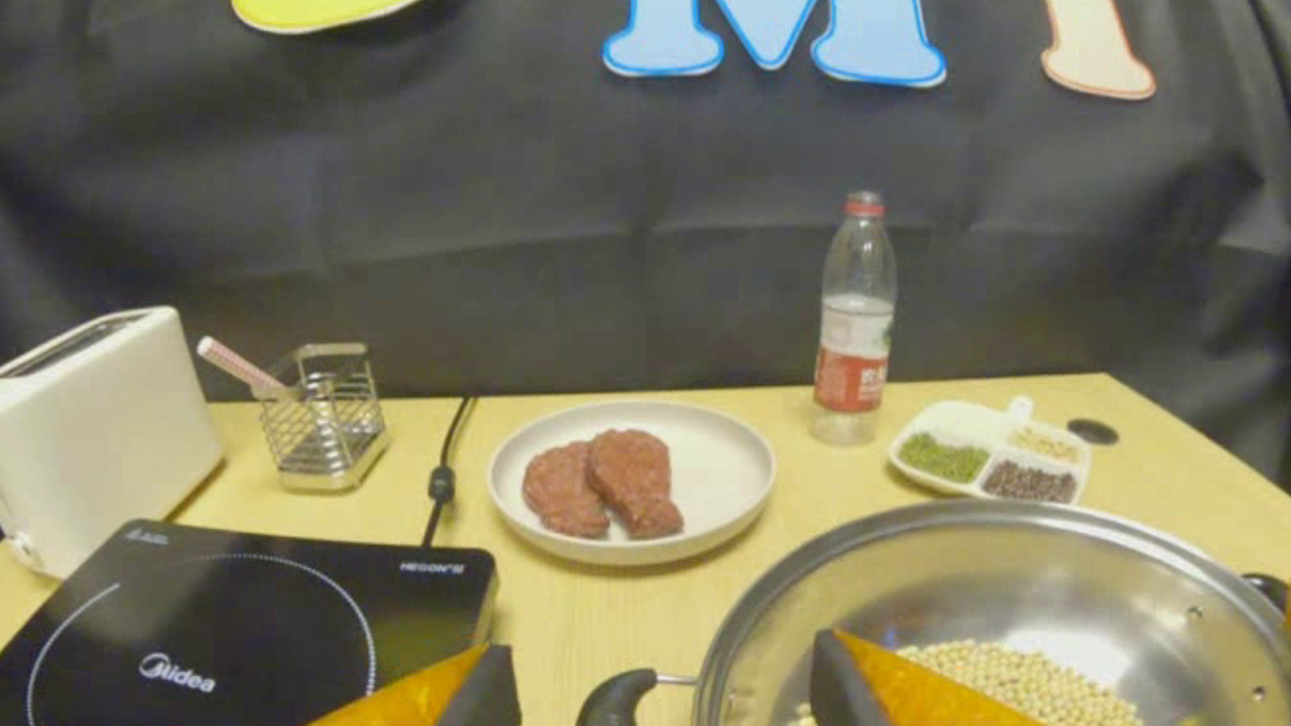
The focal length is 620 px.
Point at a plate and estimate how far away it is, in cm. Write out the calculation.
Pixel: (718, 450)
Endpoints: (489, 482), (772, 482)
Apparent span = 772 − 489 = 283 px
Actual span ≈ 21.7 cm
Distance from the camera = focal length × actual span / apparent span = 620 × 21.7 / 283 = 47.5 cm
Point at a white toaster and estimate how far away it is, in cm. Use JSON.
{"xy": [136, 456], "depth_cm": 37.0}
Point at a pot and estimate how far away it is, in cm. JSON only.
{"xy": [1062, 582], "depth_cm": 26.8}
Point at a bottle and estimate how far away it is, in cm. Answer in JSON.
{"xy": [855, 286], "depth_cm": 48.5}
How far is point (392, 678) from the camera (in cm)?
22.4
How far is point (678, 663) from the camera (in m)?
0.307
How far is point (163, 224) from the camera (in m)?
0.533
